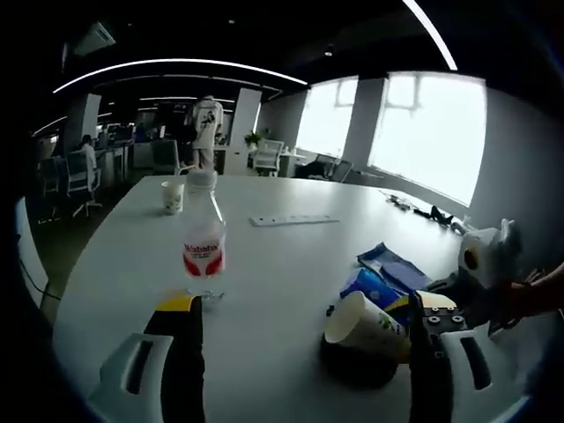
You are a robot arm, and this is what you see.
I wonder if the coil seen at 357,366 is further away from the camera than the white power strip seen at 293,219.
No.
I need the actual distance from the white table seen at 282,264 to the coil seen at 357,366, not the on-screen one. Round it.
Roughly 0.2 m.
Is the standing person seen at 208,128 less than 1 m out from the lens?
No.
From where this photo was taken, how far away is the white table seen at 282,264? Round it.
Roughly 0.3 m.
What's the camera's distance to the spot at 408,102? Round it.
Roughly 2.1 m.
